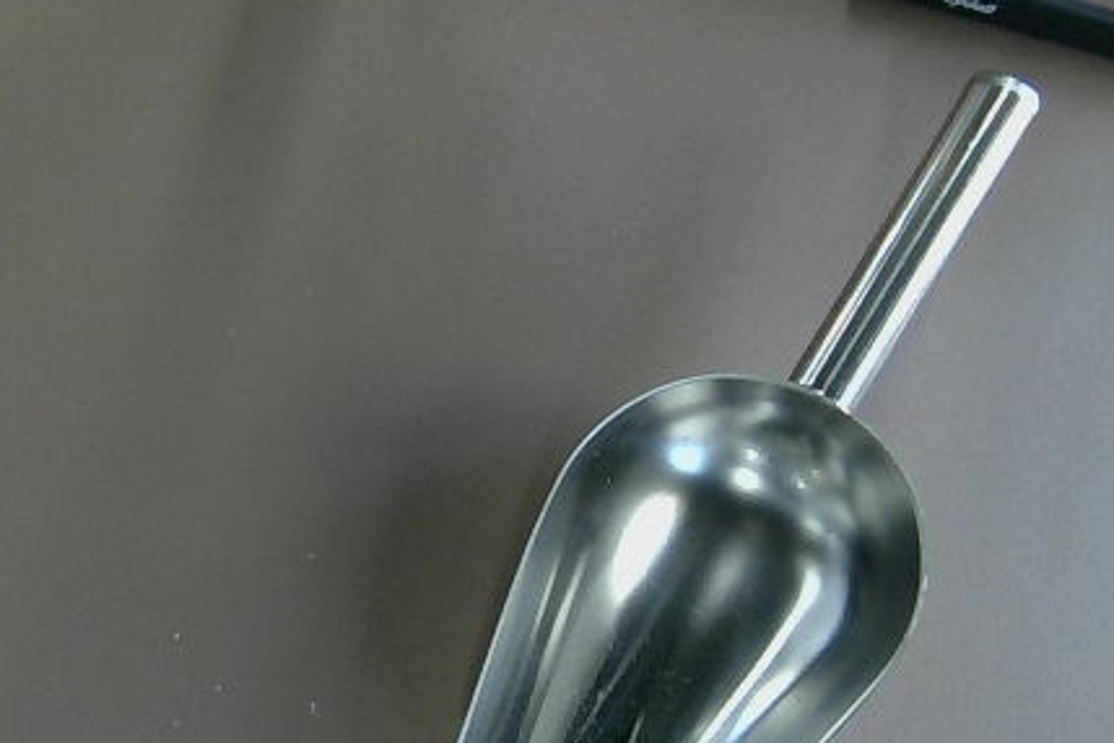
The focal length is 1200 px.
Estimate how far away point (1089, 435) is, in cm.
34.8
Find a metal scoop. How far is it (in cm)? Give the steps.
Location: (717, 585)
Opposite edges: (634, 402), (917, 544)
Size in the image = √((917 - 634)² + (544 - 402)²) = 317 px
Real size ≈ 7.8 cm
Depth = focal length · real size / size in the image = 1200 · 7.8 / 317 = 29.5 cm
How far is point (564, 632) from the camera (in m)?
0.314
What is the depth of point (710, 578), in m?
0.319
